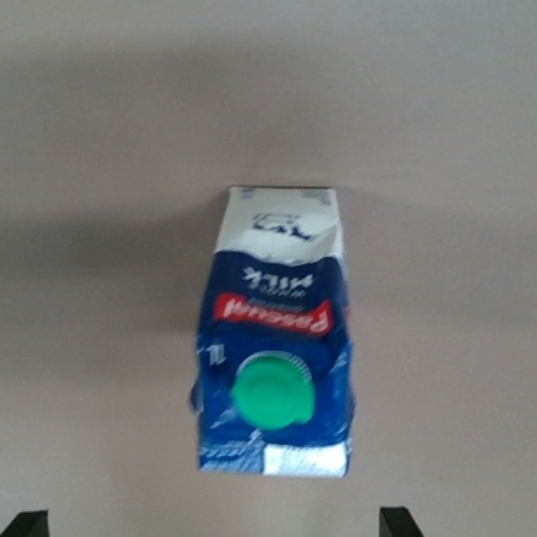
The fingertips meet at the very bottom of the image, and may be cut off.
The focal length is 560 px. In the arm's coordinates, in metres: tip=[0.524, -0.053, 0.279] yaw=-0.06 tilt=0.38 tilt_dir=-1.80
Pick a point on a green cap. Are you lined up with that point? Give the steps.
Green cap: at (272, 390)
Where the gripper would land: (238, 354)
Offset right in the image ≈ 0.015 m
Offset up in the image ≈ -0.010 m
Image right, in the arm's axes = (cos(yaw), sin(yaw)) = (cos(-0.06), sin(-0.06)) = (0.998, -0.060)
Image up, in the arm's axes = (-sin(yaw), cos(yaw)) = (0.060, 0.998)
Move = offset right × image right + offset up × image up = 0.015 × (0.998, -0.060) + (-0.010) × (0.060, 0.998) = (0.014, -0.011) m
Target = tip + move = (0.524, -0.053) + (0.014, -0.011) = (0.538, -0.064) m
Distance to move = √(0.014² + (-0.011)²) = 0.018 m
Lined up (within 0.02 m)? 0.018 < 0.02, so yes
